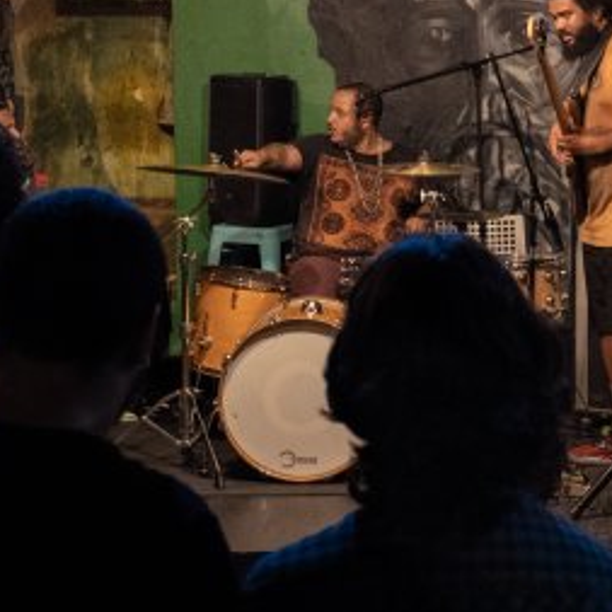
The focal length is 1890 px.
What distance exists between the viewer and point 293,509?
8.23 metres

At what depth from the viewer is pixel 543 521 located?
7.41 feet

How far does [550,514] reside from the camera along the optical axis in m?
2.30

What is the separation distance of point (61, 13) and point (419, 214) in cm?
372

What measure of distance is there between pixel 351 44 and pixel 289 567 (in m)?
8.26

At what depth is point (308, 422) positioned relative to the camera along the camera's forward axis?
28.1 ft

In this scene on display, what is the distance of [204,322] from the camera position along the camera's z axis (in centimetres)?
894

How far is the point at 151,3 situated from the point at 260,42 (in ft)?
4.73

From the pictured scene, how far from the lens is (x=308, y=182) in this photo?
31.2 feet

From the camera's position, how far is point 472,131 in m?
10.3

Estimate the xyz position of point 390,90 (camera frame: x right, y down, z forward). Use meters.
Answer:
(0.45, -1.14, 9.95)

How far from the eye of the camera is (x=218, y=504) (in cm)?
829

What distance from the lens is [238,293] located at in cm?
881

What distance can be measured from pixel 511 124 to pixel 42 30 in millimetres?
3175

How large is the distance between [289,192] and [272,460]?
6.22 ft

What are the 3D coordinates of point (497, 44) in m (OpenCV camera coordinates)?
(1.04, -1.42, 10.20)

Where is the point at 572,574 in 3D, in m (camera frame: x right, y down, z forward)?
(0.31, 0.32, 2.23)
